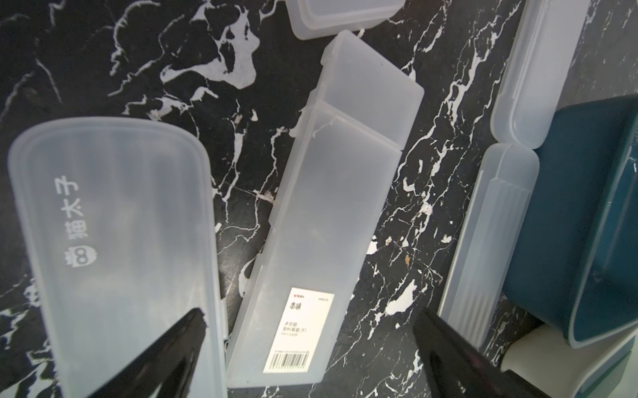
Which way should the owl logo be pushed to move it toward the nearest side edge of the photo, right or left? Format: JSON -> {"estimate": "left"}
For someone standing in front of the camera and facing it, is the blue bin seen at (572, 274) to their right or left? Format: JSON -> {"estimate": "left"}
